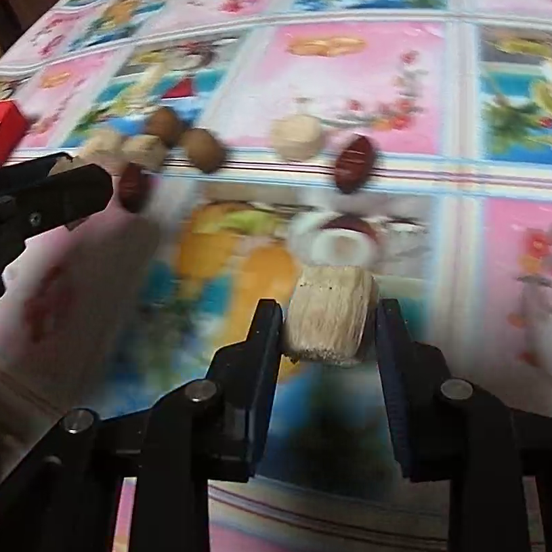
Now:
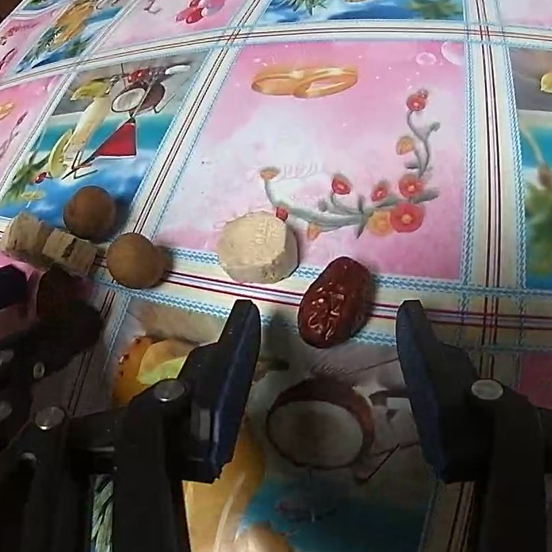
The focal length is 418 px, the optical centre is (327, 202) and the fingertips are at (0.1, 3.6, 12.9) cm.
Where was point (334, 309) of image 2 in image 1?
[357, 159]
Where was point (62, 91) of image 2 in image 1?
[121, 60]
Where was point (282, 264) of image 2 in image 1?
[315, 145]
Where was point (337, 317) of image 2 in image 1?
[358, 165]
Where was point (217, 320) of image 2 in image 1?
[265, 186]
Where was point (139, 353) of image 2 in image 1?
[205, 214]
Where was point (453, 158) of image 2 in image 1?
[434, 89]
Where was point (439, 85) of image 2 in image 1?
[425, 48]
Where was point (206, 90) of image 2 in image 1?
[251, 53]
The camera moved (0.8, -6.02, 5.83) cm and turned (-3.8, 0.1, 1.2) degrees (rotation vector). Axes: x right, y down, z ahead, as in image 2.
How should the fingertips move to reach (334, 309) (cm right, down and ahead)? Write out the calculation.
In image 1: (357, 159)
Lens distortion: small
Without the rotation = (357, 159) rotated by (3.8, -0.1, -1.2) degrees = (355, 130)
Disparity in y = 130 - 309 = -179 px
Pixels from centre = 130 - 202 = -72 px
Depth = (focal length × move down - pixels from centre × move ahead) / disparity = (418 × (-6.02) - (-72) × 5.83) / (-179) = (-2516.36 - (-419.76)) / (-179) = -2096.6 / (-179) = 11.7 cm
Right of the camera = (x - centre x) × depth / focal length = (334 - 327) × 11.7 / 418 = 0.2 cm
Down from the camera = (y - centre y) × depth / focal length = (309 - 202) × 11.7 / 418 = 3.0 cm
Offset = (right, down, depth) - fingertips = (0.2, 3.0, 11.7) - (0.1, 3.6, 12.9) = (0.1, -0.6, -1.2) cm
Between the fingers? yes
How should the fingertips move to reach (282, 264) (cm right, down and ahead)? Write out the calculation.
In image 1: (315, 145)
Lens distortion: small
Without the rotation = (315, 145) rotated by (3.8, -0.1, -1.2) degrees = (313, 117)
Disparity in y = 117 - 264 = -147 px
Pixels from centre = 117 - 202 = -85 px
Depth = (focal length × move down - pixels from centre × move ahead) / disparity = (418 × (-6.02) - (-85) × 5.83) / (-147) = (-2516.36 - (-495.55)) / (-147) = -2020.81 / (-147) = 13.7 cm
Right of the camera = (x - centre x) × depth / focal length = (282 - 327) × 13.7 / 418 = -1.5 cm
Down from the camera = (y - centre y) × depth / focal length = (264 - 202) × 13.7 / 418 = 2.0 cm
Offset = (right, down, depth) - fingertips = (-1.5, 2.0, 13.7) - (0.1, 3.6, 12.9) = (-1.6, -1.6, 0.8) cm
Between the fingers? maybe
